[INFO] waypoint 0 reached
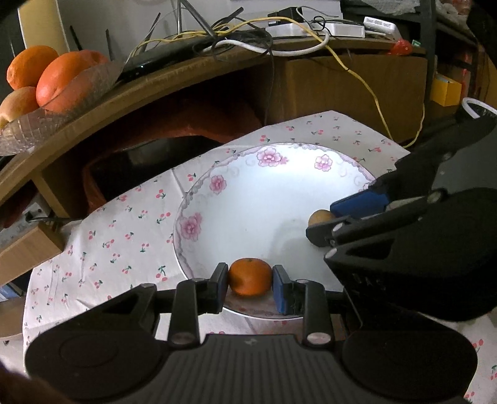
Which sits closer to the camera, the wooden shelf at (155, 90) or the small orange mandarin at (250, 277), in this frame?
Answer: the small orange mandarin
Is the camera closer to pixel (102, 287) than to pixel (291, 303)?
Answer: no
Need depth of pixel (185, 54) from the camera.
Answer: about 12.0in
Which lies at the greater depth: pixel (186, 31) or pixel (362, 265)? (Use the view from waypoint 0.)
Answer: pixel (186, 31)
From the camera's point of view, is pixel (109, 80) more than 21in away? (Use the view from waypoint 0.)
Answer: no
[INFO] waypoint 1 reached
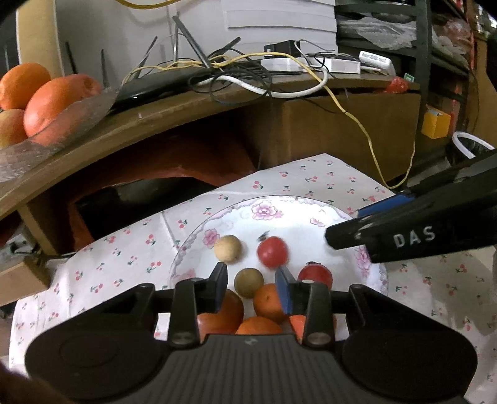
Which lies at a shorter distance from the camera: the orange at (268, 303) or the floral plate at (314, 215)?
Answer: the orange
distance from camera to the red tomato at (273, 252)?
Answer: about 8.0in
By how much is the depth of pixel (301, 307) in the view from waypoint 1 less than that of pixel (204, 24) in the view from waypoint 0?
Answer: 9.1in
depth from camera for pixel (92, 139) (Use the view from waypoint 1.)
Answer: about 7.9in
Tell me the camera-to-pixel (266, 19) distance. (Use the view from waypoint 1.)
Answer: about 19.0in
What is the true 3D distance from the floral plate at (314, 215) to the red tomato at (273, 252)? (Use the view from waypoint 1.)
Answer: about 2.5in
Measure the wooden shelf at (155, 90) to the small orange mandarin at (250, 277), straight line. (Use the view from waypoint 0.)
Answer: about 9.3in
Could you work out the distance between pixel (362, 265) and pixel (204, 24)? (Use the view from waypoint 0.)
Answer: about 19.4in
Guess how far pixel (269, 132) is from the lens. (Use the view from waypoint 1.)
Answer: about 15.6in
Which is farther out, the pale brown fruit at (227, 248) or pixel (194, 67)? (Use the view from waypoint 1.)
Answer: pixel (194, 67)
